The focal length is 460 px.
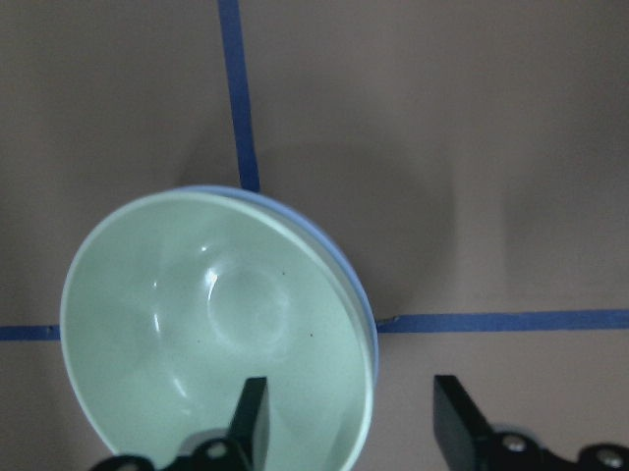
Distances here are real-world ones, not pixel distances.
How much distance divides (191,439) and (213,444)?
0.384ft

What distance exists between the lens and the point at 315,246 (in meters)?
0.185

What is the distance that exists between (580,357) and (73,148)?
282 mm

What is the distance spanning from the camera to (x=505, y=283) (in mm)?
220

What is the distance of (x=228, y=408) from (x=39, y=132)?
0.181 metres

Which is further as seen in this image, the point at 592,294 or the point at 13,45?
the point at 13,45

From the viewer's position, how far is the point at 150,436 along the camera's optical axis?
215mm

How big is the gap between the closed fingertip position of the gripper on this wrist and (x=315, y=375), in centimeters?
6.6

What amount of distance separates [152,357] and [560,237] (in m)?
0.204

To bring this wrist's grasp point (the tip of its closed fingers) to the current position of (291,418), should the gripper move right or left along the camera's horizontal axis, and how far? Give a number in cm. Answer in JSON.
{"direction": "left", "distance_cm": 2.4}

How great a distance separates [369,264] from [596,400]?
0.130 m

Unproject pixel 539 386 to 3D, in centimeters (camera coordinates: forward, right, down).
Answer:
(22.8, 11.1, 7.5)

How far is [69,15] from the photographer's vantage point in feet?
0.760

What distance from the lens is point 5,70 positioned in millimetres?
245

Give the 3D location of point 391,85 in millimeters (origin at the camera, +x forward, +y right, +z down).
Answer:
(210, 35, -69)

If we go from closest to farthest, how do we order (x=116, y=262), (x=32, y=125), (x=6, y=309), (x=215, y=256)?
(x=116, y=262), (x=215, y=256), (x=32, y=125), (x=6, y=309)

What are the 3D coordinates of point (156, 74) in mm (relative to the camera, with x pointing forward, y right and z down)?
(230, -80, -81)

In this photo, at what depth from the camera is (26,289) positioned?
274 mm

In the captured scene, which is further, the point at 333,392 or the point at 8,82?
the point at 8,82

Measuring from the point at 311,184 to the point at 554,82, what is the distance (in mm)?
117

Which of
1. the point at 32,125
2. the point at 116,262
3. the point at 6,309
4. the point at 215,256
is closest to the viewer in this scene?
the point at 116,262

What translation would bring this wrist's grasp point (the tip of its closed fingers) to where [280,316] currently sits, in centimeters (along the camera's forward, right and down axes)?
(7.1, -3.0, -1.7)

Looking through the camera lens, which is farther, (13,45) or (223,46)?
(13,45)

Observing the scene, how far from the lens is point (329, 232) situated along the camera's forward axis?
0.756ft

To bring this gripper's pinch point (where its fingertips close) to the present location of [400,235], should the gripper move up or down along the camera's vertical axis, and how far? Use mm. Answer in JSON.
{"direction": "up", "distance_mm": 58}

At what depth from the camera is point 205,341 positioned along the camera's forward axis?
23.8 centimetres

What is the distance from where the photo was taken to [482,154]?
0.209 metres
